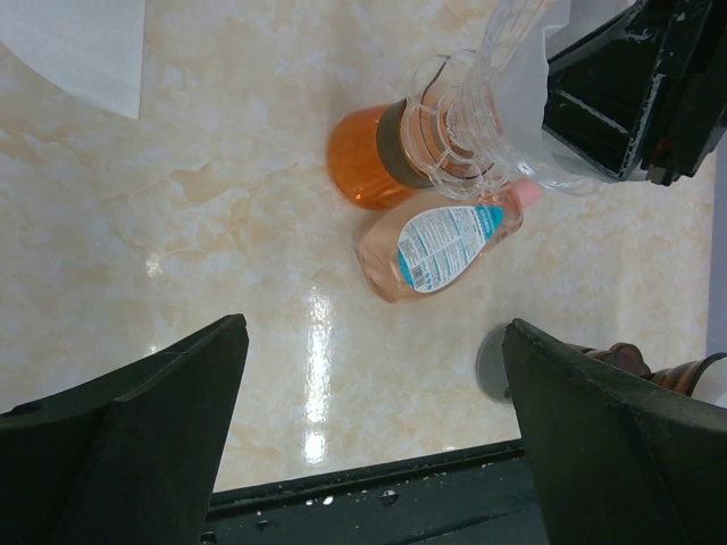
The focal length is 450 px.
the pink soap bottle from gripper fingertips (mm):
232
